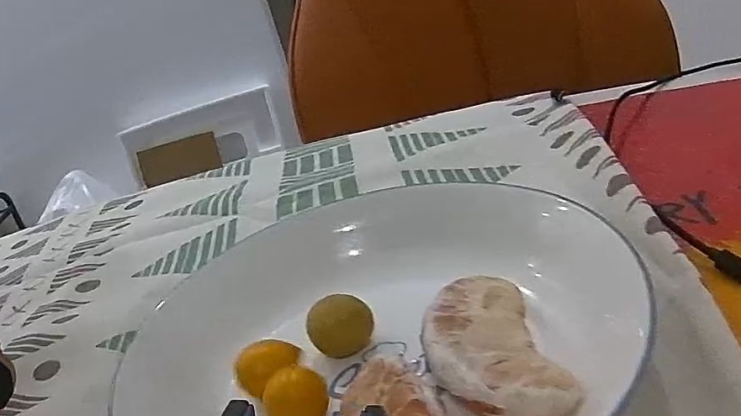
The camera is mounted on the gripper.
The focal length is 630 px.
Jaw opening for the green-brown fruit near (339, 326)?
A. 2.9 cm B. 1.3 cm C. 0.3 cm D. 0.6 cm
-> A
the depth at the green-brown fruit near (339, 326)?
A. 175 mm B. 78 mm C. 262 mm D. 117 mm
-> C
